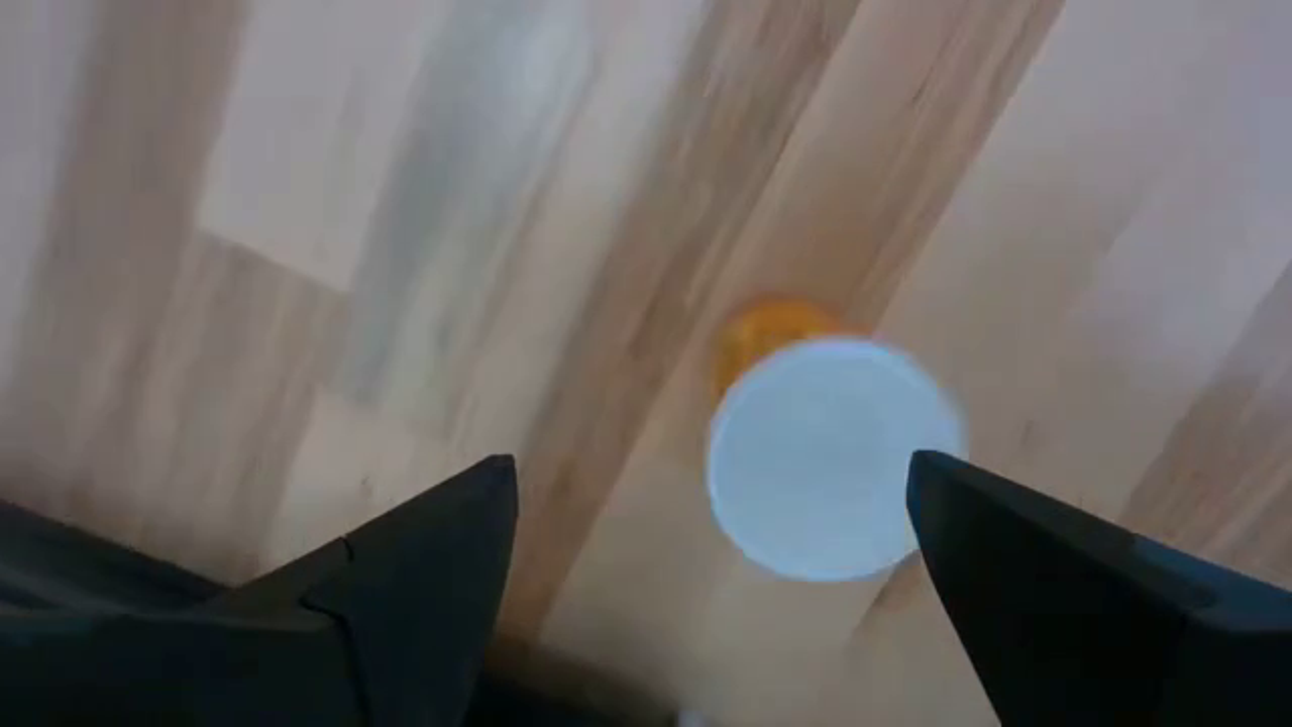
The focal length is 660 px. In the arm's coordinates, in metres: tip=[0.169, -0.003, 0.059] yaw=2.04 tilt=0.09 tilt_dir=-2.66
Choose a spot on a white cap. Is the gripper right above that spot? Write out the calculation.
White cap: at (832, 455)
Going straight down, the gripper lands at: (711, 476)
Error right in the image ≈ 0.021 m
Error up in the image ≈ 0.003 m
Image right, in the arm's axes = (cos(yaw), sin(yaw)) = (cos(2.04), sin(2.04)) = (-0.452, 0.892)
Image up, in the arm's axes = (-sin(yaw), cos(yaw)) = (-0.892, -0.452)
Move = error right * image right + error up * image up = 0.021 * (-0.452, 0.892) + 0.003 * (-0.892, -0.452) = (-0.012, 0.017) m
Goal = tip + move = (0.169, -0.003) + (-0.012, 0.017) = (0.157, 0.014) m
Distance to move = sqrt((-0.012)^2 + 0.017^2) = 0.021 m
Lined up (within 0.02 m)? 0.021 >= 0.02, so no
